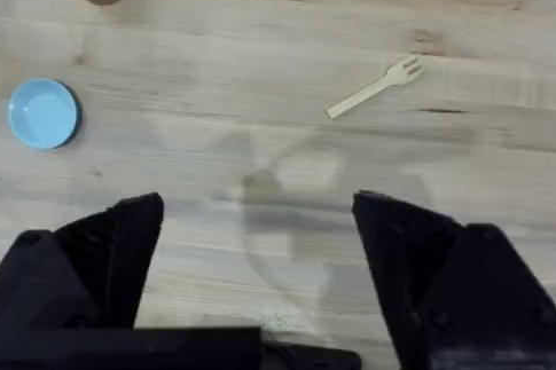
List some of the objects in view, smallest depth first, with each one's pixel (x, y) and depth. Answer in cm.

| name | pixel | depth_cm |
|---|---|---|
| wooden fork | [404, 71] | 45.2 |
| light blue bowl | [42, 113] | 47.6 |

